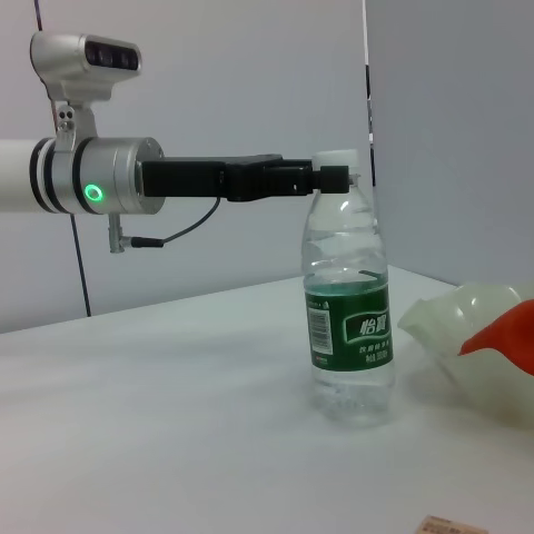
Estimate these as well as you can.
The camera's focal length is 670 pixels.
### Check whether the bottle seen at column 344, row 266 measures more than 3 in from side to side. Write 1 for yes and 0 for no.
0

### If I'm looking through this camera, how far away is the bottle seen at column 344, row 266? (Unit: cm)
around 46.4 cm

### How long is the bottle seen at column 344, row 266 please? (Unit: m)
around 0.194 m

